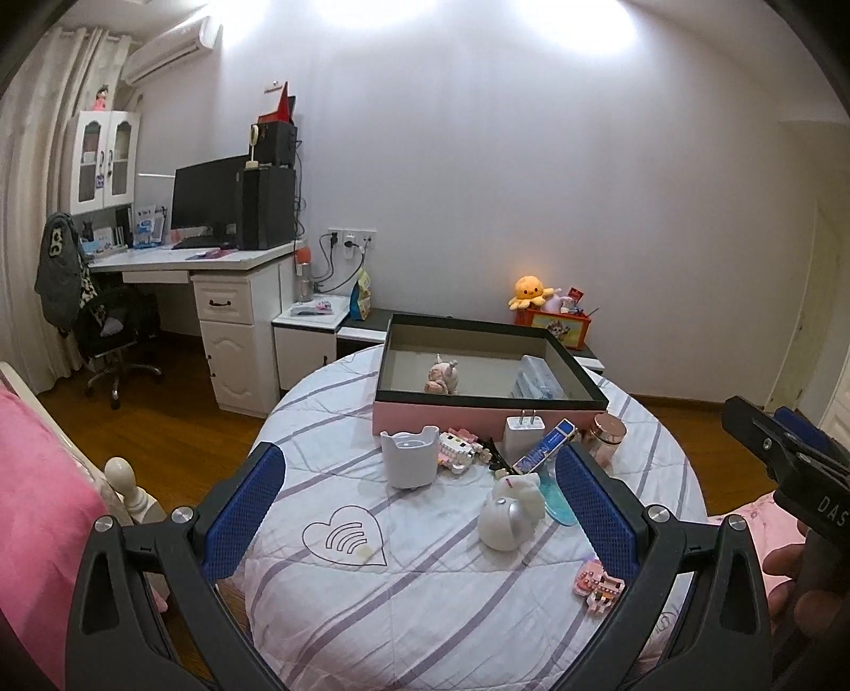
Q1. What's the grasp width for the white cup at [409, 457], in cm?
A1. ~5 centimeters

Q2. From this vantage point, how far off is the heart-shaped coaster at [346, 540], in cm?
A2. ~23 centimeters

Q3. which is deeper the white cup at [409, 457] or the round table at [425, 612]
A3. The white cup

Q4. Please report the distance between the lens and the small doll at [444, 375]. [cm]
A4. ~41 centimeters

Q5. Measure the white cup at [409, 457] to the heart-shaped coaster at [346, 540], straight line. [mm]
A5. ~92 millimeters

